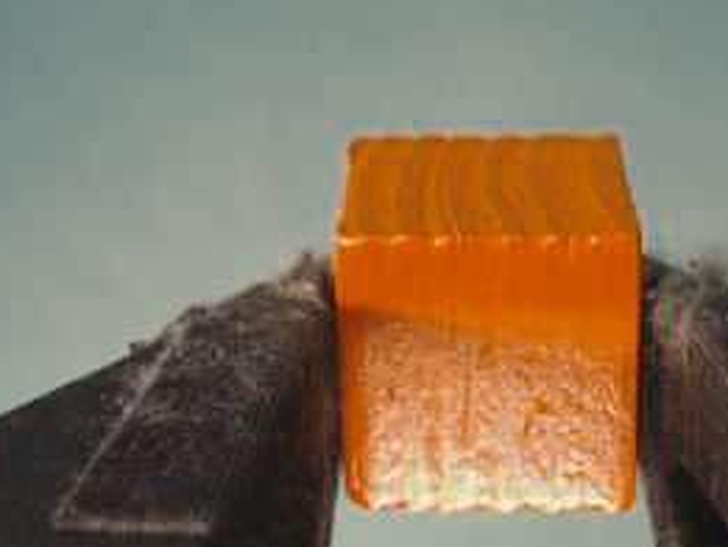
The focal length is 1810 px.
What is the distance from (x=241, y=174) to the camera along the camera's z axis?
399 millimetres

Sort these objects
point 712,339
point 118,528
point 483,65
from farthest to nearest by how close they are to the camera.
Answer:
1. point 483,65
2. point 712,339
3. point 118,528

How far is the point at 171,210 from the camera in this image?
1.324 ft

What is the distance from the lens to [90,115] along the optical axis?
39.3 cm

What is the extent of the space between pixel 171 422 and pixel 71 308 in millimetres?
311

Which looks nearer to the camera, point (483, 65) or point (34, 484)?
point (34, 484)

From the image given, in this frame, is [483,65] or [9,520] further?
[483,65]

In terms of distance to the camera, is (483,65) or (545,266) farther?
(483,65)

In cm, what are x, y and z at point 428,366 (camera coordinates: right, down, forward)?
(0.5, 0.7, 13.5)

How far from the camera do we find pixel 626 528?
1.420ft

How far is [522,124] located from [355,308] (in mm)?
265

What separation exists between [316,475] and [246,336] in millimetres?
11

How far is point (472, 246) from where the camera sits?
131mm

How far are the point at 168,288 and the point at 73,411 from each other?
0.303 meters

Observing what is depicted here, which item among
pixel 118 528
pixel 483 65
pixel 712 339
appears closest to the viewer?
pixel 118 528

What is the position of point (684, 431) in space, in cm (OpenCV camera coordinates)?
(2.3, 1.1, 13.2)

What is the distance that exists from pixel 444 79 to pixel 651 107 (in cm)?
4.5

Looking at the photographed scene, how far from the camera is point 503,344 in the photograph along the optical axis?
134mm

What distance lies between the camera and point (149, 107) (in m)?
0.392

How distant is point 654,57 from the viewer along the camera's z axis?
15.19 inches

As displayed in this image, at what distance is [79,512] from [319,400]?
0.037 meters

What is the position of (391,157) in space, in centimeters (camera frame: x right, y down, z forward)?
(0.2, -0.9, 14.4)

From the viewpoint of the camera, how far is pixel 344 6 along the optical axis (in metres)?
0.381
